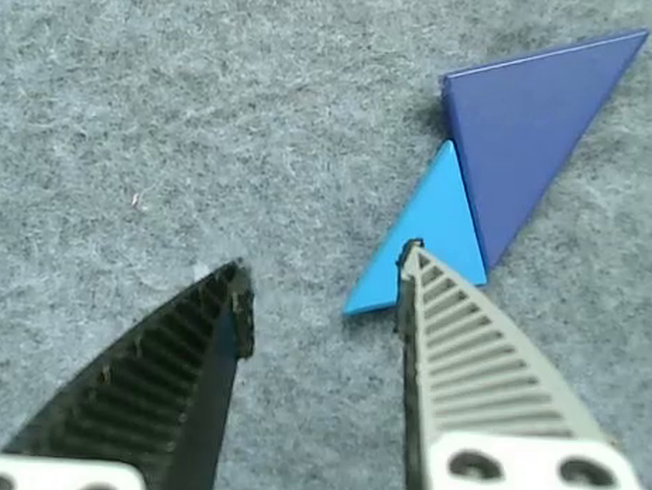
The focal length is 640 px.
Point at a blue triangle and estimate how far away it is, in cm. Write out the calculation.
Pixel: (520, 113)
Opposite edges: (451, 73), (570, 152)
Size in the image = sqrt((570 - 451)^2 + (152 - 73)^2) = 143 px
Physical size ≈ 3.2 cm
Depth = focal length * physical size / size in the image = 640 * 3.2 / 143 = 14.3 cm
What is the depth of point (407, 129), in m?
0.16
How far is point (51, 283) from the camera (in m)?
0.16
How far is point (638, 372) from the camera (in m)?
0.15
